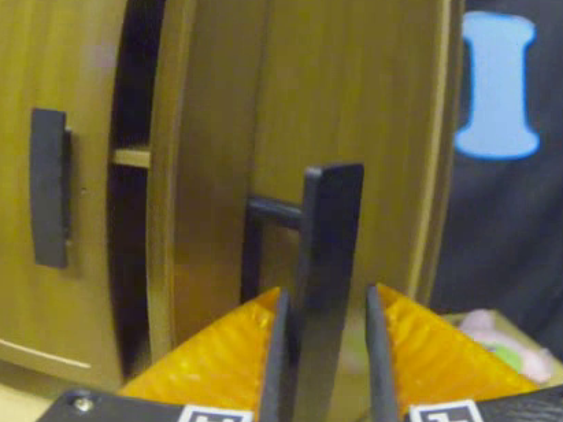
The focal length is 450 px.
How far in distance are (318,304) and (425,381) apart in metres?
0.05

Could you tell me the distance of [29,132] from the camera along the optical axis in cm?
30.7

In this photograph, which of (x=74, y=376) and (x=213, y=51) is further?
(x=74, y=376)

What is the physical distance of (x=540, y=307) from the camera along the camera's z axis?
81.3 centimetres

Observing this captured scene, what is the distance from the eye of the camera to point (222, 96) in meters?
0.13

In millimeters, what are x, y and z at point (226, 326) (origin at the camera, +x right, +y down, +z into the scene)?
(-16, 38, 121)

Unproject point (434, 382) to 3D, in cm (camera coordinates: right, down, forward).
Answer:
(3.2, 4.6, 8.9)

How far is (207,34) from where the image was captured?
120mm

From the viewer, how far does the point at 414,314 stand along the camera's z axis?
0.12 metres

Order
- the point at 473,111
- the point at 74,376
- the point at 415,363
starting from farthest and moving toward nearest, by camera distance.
the point at 473,111
the point at 74,376
the point at 415,363

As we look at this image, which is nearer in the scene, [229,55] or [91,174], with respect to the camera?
[229,55]

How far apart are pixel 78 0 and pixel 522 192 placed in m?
0.78

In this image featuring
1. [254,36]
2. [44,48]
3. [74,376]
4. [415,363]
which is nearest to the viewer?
[415,363]

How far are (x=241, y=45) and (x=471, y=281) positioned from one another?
0.77 m

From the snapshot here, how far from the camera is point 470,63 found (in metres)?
0.67

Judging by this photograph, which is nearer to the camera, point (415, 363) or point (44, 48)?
point (415, 363)

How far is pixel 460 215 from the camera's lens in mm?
735

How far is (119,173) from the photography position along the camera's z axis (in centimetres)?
34.8

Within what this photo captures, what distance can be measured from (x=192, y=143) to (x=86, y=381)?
39.1cm

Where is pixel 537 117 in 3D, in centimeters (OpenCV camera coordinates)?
(47.5, -17.6, 69.8)

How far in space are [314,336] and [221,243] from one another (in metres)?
0.04

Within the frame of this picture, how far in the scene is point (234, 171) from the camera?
14.2cm

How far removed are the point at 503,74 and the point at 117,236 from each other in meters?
0.69
